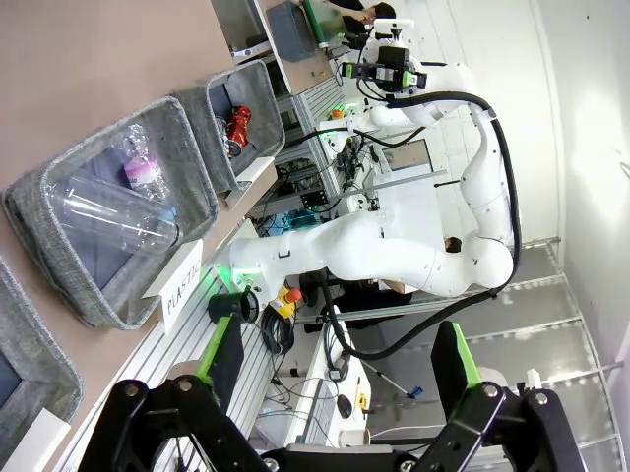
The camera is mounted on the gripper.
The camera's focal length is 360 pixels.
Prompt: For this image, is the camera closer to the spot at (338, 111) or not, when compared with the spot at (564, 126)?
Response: Yes

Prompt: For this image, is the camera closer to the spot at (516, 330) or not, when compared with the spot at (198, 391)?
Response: No

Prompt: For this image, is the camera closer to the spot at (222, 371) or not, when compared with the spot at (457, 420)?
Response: No

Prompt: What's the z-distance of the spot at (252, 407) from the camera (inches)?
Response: ~36.8in

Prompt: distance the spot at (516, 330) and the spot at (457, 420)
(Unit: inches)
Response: ~150.8in

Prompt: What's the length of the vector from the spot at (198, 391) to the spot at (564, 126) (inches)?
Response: ~162.0in

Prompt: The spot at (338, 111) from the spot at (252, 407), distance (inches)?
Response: ~70.6in

